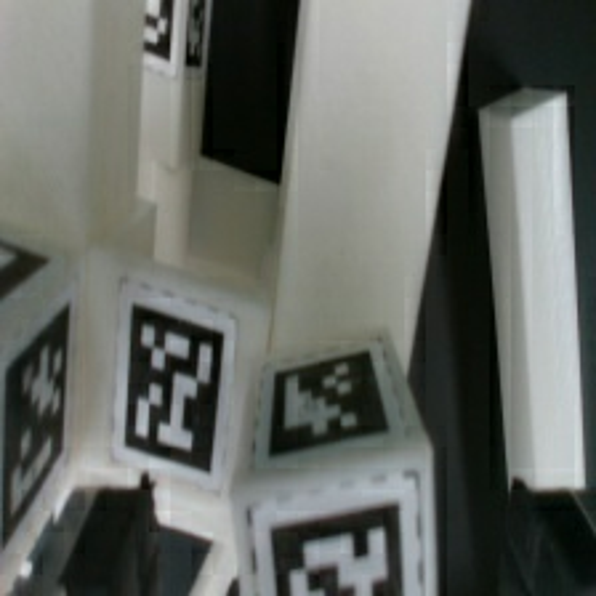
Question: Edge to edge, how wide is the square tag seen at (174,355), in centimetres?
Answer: Probably around 2.5 centimetres.

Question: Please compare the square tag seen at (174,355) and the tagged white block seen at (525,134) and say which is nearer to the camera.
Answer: The square tag, I think.

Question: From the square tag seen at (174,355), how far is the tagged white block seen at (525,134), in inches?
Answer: The distance is about 5.2 inches.

